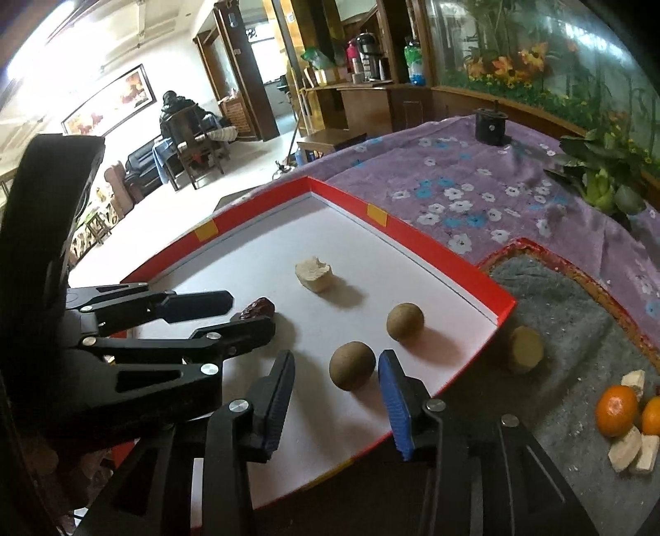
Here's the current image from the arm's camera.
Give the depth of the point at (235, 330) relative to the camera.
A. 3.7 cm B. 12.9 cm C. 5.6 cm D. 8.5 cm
B
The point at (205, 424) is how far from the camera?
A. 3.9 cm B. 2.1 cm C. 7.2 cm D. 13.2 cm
C
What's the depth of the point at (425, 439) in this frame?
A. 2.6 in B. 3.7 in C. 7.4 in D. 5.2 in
A
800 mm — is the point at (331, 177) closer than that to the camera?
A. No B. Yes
B
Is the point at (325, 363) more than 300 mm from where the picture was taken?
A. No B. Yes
A
